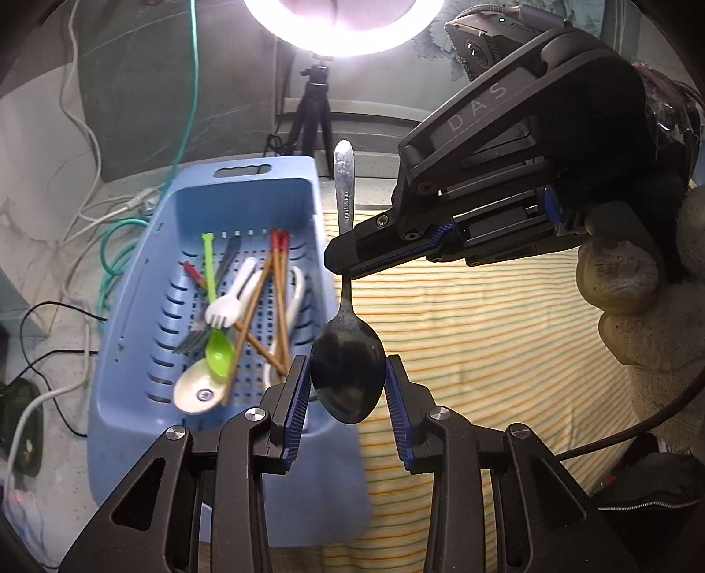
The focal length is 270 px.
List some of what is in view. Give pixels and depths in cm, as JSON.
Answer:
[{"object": "white ceramic spoon", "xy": [194, 392], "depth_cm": 17.6}, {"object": "dark metal spoon", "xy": [348, 375], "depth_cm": 10.8}, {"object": "white plastic fork", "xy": [229, 300], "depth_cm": 23.0}, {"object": "green plastic spoon", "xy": [218, 348], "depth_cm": 20.3}, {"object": "pale blue slotted plastic basket", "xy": [132, 362], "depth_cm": 16.0}, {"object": "striped yellow cloth", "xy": [485, 335], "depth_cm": 23.7}]

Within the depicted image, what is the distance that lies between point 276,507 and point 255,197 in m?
0.293

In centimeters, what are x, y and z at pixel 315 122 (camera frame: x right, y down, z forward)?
(-4.4, -22.9, 31.2)

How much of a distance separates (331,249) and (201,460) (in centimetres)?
10.2

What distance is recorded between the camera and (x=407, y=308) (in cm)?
24.6

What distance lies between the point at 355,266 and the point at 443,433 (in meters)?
0.078

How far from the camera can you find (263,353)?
0.199 m

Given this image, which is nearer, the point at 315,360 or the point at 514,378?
the point at 315,360

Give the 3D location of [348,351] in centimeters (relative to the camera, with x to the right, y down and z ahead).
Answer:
(0.0, 2.4, 10.9)

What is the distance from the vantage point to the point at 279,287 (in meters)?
0.243

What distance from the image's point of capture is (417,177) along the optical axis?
71 mm

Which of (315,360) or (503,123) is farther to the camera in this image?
(315,360)

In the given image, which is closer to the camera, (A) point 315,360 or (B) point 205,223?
(A) point 315,360

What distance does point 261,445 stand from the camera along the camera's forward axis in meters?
0.067

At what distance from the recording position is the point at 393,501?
14.1 centimetres

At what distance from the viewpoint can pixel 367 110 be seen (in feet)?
1.362

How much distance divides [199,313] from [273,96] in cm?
33.4

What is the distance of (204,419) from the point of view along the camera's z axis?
0.181 m
